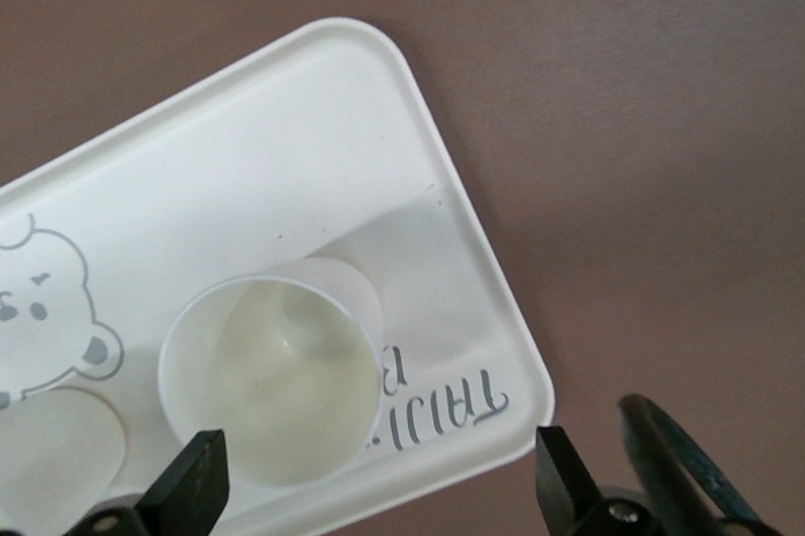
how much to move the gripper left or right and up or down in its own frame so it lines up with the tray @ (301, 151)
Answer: To line the gripper up with the tray @ (301, 151) in its own frame, it should move 1.6 inches left and 3.7 inches up.
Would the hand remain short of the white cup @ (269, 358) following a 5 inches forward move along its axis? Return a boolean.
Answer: false
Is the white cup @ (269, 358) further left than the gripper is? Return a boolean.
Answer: true
